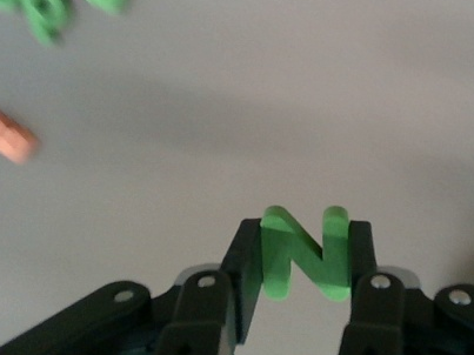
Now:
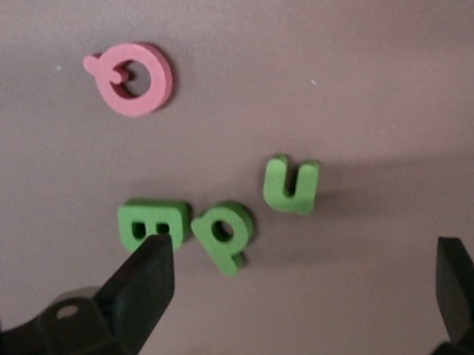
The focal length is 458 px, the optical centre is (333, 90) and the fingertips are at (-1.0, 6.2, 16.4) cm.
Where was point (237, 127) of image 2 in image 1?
out of view
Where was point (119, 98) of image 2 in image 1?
out of view
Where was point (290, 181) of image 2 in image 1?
out of view
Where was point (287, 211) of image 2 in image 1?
[97, 6]
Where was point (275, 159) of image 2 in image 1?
out of view
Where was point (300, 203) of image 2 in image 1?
[108, 4]
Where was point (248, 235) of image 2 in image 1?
[59, 12]
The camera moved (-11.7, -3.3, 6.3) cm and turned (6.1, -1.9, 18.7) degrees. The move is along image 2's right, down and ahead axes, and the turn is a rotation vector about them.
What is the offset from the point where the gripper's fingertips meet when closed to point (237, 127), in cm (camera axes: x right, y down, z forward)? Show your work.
Same point in image 1: out of view, so can't triangulate
Depth by eye: about 21.0 cm
Right of the camera = (x - centre x) * depth / focal length = (237 - 333) * 21.0 / 458 = -4.4 cm
Down from the camera = (y - centre y) * depth / focal length = (127 - 90) * 21.0 / 458 = 1.7 cm
From the fingertips = (right, down, depth) - fingertips = (-4.4, 1.7, 21.0) - (-1.0, 6.2, 16.4) = (-3.4, -4.5, 4.6) cm
If I closed now, would that point be between the fingertips? no
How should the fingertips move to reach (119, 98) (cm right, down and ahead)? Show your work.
Same point in image 1: out of view, so can't triangulate
Depth by eye: about 20.3 cm
Right of the camera = (x - centre x) * depth / focal length = (119 - 333) * 20.3 / 458 = -9.5 cm
Down from the camera = (y - centre y) * depth / focal length = (98 - 90) * 20.3 / 458 = 0.4 cm
From the fingertips = (right, down, depth) - fingertips = (-9.5, 0.4, 20.3) - (-1.0, 6.2, 16.4) = (-8.5, -5.8, 3.9) cm
If I closed now, would that point be between the fingertips? no
